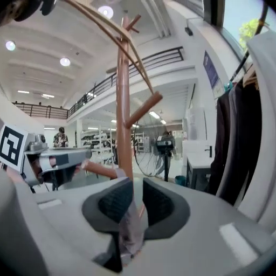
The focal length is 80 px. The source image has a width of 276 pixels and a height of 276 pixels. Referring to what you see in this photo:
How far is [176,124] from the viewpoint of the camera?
4501 mm

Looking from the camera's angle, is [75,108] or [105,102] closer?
[105,102]

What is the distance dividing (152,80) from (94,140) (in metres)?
3.111

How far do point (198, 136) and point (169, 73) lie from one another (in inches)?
62.17

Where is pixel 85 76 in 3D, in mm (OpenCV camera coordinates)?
(-2963, -3459, 3463)

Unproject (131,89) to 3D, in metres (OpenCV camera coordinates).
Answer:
(-0.187, -1.367, 2.072)

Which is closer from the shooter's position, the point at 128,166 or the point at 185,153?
the point at 128,166

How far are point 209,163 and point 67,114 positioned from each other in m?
7.594

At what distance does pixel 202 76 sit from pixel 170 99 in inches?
79.59

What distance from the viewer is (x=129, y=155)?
0.173 meters

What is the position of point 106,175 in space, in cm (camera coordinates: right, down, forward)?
(-5.5, 6.7, 13.3)

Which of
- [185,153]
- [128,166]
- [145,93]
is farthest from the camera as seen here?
[145,93]

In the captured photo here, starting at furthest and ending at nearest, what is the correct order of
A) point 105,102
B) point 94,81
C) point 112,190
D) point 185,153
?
point 94,81, point 105,102, point 185,153, point 112,190

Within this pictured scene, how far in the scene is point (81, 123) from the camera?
3.838 m

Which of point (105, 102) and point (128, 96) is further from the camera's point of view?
point (105, 102)

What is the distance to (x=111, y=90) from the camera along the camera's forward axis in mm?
2348

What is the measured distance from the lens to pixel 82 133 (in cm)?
371.5

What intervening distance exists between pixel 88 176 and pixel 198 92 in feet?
12.680

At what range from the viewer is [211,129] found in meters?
1.063

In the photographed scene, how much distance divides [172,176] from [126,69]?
104.61 inches

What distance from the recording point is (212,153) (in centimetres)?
91.5

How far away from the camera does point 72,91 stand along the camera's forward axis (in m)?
4.059

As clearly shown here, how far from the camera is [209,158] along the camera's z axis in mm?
905
